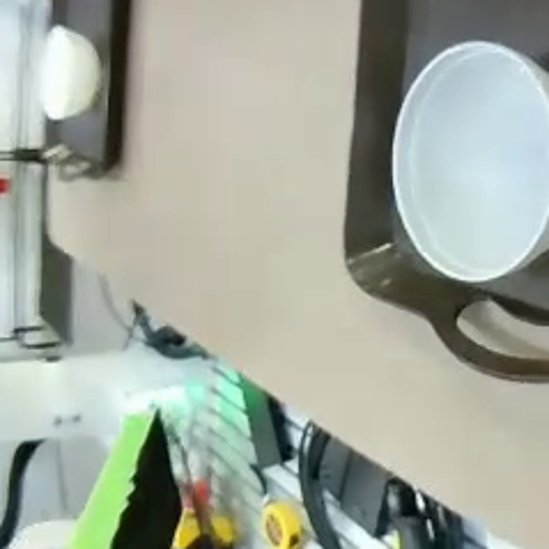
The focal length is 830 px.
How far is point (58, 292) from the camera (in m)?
4.199
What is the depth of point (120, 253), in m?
0.944
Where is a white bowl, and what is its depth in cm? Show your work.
Position in the image: (492, 155)
Edge pixels: (491, 44), (491, 279)
Size in the image = 279 - 44 = 235 px
True size ≈ 11.2 cm
Depth = focal length · true size / size in the image = 830 · 11.2 / 235 = 39.6 cm
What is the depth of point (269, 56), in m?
0.657
